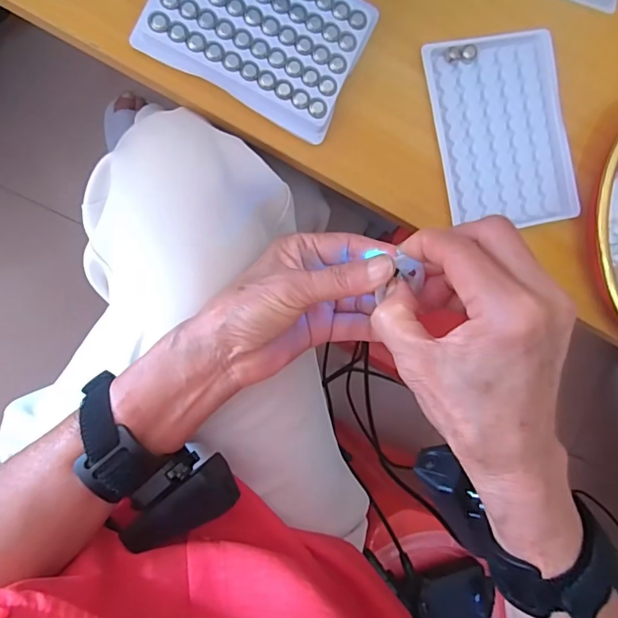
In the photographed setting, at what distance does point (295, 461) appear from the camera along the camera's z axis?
13.13 inches

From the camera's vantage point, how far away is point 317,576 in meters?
0.33

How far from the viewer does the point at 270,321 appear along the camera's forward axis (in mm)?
250

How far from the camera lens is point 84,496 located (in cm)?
25.5

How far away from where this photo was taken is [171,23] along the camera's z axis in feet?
0.88

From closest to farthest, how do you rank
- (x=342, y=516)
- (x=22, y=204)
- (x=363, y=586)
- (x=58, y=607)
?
(x=58, y=607) → (x=363, y=586) → (x=342, y=516) → (x=22, y=204)

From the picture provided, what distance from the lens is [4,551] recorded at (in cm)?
23.8

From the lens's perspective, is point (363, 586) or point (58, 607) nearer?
point (58, 607)

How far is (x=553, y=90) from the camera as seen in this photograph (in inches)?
13.52

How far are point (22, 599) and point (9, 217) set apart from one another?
0.70 m

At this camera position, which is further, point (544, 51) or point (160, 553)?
point (544, 51)

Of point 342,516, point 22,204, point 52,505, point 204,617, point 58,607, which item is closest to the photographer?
point 58,607

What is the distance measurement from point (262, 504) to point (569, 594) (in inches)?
6.96

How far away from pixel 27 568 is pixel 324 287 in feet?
0.70

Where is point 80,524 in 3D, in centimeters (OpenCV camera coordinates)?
(-12.6, 11.8, 25.9)

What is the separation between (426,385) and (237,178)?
0.513 feet

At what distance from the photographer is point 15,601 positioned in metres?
0.19

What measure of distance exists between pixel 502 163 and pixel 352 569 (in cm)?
29.3

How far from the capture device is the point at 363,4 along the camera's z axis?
29.8cm

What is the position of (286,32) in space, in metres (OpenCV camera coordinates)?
(-0.014, -0.168, 0.287)

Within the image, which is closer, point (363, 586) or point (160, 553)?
point (160, 553)

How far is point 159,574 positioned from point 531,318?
0.24 metres

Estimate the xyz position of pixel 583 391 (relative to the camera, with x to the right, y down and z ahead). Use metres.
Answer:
(0.500, 0.150, 0.942)
